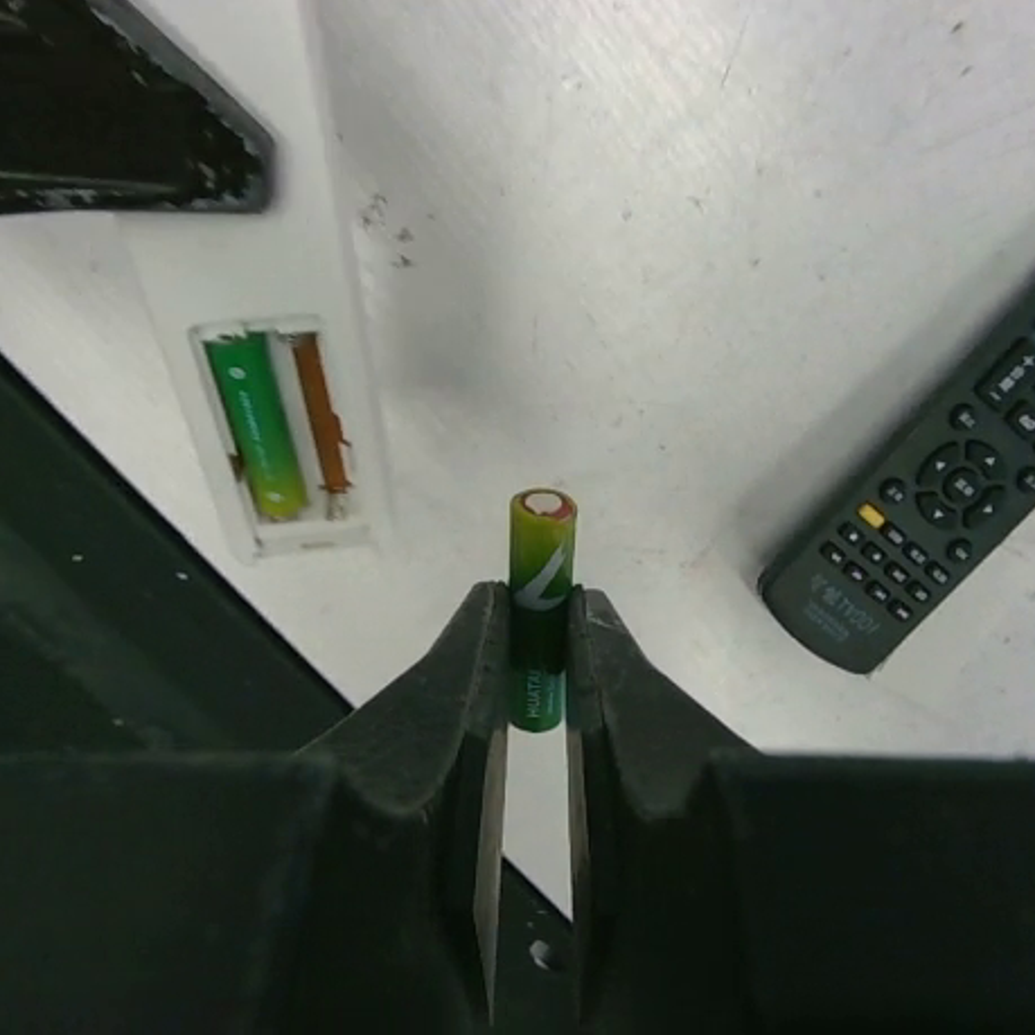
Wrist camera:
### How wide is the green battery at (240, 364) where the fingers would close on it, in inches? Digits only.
0.4

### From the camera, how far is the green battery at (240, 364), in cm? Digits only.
16.0

